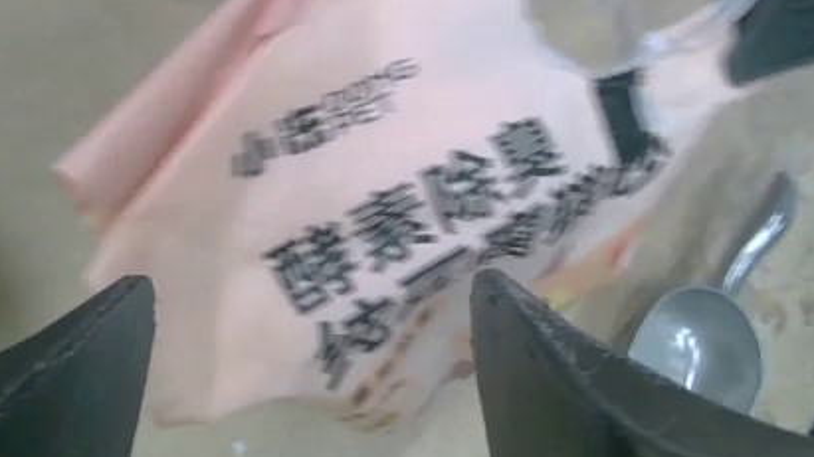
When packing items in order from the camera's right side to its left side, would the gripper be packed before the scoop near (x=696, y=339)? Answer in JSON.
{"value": "no"}
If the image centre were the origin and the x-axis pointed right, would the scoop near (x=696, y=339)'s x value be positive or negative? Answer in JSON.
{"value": "positive"}
